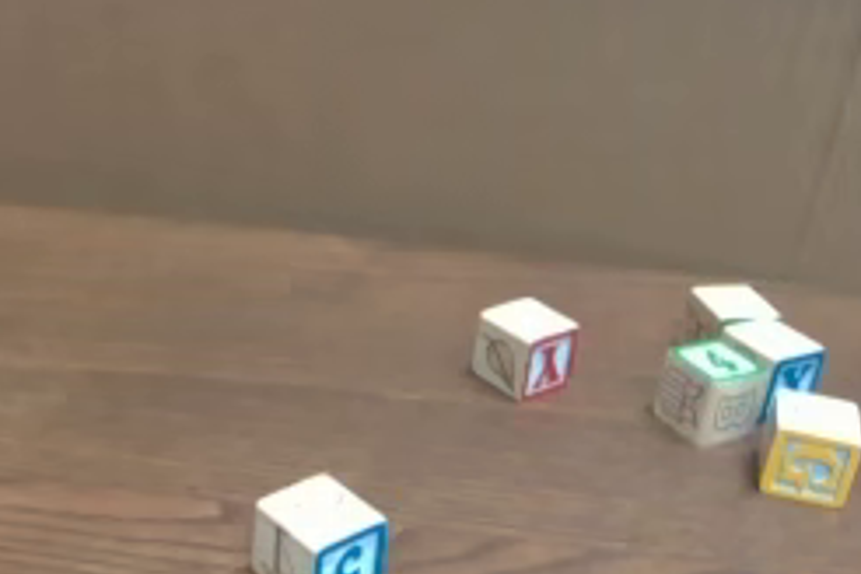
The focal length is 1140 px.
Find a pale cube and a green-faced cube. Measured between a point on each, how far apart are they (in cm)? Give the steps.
Pale cube: at (526, 337), depth: about 46.7 cm
Green-faced cube: at (715, 383), depth: about 44.2 cm
Gap across the image: about 7.1 cm
Depth gap = 46.7 - 44.2 = 2.5 cm
Straight-line distance = sqrt(gap across the image^2 + depth gap^2) = sqrt(7.1^2 + 2.5^2) = 7.5 cm
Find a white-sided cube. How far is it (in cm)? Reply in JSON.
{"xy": [316, 530], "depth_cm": 34.8}
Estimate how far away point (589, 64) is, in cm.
56.4
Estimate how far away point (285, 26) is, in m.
0.584
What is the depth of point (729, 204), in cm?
58.6
